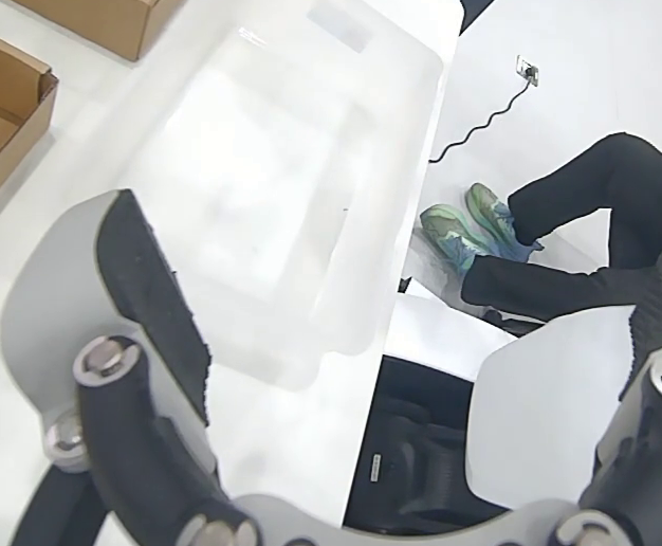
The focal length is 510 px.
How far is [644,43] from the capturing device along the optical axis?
9.138 ft

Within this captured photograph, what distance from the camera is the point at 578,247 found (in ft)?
5.61

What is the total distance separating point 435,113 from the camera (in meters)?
0.43

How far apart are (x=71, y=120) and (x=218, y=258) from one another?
0.15 m

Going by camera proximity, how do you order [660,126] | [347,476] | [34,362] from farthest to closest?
[660,126] → [347,476] → [34,362]

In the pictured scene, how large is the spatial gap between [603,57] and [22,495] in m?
2.96

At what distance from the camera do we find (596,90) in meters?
2.27

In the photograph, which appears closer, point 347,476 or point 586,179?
point 347,476

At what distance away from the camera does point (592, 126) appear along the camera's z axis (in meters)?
2.13

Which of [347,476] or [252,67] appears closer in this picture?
[347,476]

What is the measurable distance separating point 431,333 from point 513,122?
1.28 metres

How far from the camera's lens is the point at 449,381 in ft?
2.92

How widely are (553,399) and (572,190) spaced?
101.3 centimetres

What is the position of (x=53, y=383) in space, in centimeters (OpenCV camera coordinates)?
(-4.4, 1.7, 8.9)

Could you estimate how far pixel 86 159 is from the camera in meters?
0.38

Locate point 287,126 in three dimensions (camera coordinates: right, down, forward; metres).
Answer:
(-0.041, -0.135, 0.464)

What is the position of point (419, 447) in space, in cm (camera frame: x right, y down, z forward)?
(15.3, 29.9, 89.4)

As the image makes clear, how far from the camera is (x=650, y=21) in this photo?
9.754 ft

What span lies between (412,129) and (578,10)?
275.5 cm

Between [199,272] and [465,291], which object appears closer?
[199,272]

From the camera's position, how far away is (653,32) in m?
2.93

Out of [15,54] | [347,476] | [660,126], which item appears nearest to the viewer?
[15,54]

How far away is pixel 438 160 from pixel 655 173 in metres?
0.65
